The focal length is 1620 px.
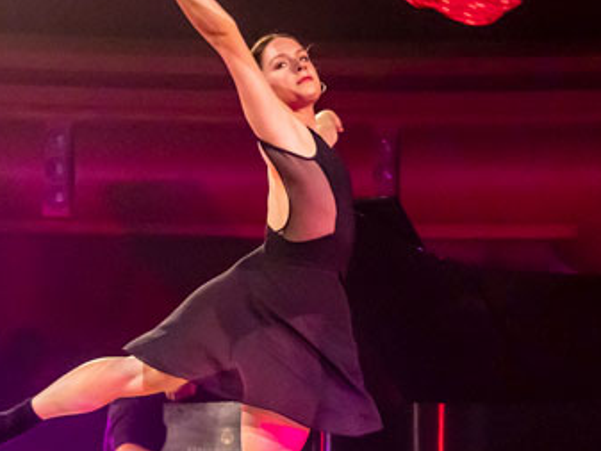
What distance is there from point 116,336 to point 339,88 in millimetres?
2015

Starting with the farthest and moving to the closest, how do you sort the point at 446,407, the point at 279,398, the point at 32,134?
the point at 32,134
the point at 446,407
the point at 279,398

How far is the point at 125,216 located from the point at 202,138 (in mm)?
616

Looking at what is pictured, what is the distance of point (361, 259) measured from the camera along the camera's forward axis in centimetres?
646

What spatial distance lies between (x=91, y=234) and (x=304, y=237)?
18.9 ft

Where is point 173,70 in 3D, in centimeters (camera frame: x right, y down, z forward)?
(-69, -84, 878)

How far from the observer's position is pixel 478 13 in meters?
4.26

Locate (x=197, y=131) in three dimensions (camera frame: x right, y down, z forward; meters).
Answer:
(-0.57, -0.52, 8.87)

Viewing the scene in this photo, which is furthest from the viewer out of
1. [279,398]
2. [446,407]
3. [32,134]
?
[32,134]

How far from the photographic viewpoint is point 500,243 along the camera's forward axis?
9848 millimetres

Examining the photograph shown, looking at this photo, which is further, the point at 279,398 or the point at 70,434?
the point at 70,434

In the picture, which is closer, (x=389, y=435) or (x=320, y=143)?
(x=320, y=143)

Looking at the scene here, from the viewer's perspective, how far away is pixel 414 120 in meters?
8.96

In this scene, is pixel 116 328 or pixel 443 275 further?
pixel 116 328

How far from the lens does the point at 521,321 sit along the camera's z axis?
667 cm

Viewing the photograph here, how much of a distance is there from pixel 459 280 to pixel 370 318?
1.34 ft

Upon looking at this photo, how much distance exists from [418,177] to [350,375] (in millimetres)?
5140

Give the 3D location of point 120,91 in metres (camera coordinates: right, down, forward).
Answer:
(-0.97, -0.72, 8.78)

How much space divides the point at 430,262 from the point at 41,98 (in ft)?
9.88

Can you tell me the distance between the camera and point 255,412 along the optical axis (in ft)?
12.8

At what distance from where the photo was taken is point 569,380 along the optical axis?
662 cm

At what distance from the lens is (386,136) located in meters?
8.90

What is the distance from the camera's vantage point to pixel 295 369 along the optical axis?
3850 millimetres
